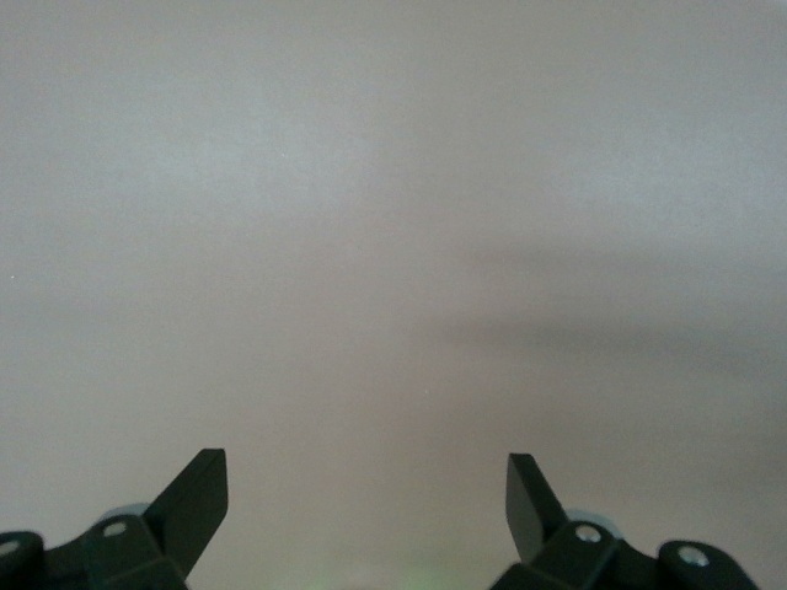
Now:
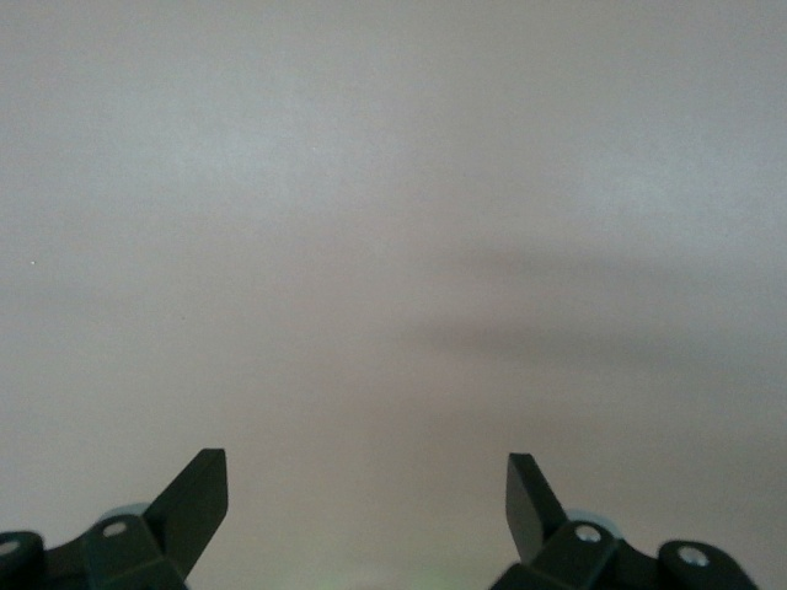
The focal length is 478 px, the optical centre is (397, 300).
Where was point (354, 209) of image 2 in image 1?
[325, 213]
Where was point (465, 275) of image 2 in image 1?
[437, 275]
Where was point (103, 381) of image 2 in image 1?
[87, 391]
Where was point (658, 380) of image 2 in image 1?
[634, 372]
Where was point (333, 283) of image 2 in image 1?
[308, 287]
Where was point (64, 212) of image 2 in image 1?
[41, 226]
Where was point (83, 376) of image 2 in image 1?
[66, 387]
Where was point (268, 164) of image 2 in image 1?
[238, 171]
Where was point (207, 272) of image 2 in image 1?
[183, 280]
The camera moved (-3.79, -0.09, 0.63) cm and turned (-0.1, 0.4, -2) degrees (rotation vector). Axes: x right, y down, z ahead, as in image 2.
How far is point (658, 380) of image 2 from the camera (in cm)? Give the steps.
Same point in image 1: (634, 372)
Lens distortion: small
With the camera's turn undone = (634, 372) rotated by (0.1, -0.4, 2) degrees = (627, 379)
Parallax in x = 627 − 658 = -31 px
Pixels from centre = 627 − 397 = 230 px
Depth = (focal length × move right − pixels from centre × move ahead) / parallax = (478 × (-3.79) − 230 × 0.63) / (-31) = (-1811.62 − 144.9) / (-31) = -1956.52 / (-31) = 63.1 cm
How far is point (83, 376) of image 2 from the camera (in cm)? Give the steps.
Same point in image 1: (66, 387)
Lens distortion: small
With the camera's turn undone = (66, 387) rotated by (0.1, -0.4, 2) degrees = (58, 375)
Parallax in x = 58 − 83 = -25 px
Pixels from centre = 58 − 397 = -339 px
Depth = (focal length × move right − pixels from centre × move ahead) / parallax = (478 × (-3.79) − (-339) × 0.63) / (-25) = (-1811.62 − (-213.57)) / (-25) = -1598.05 / (-25) = 63.9 cm
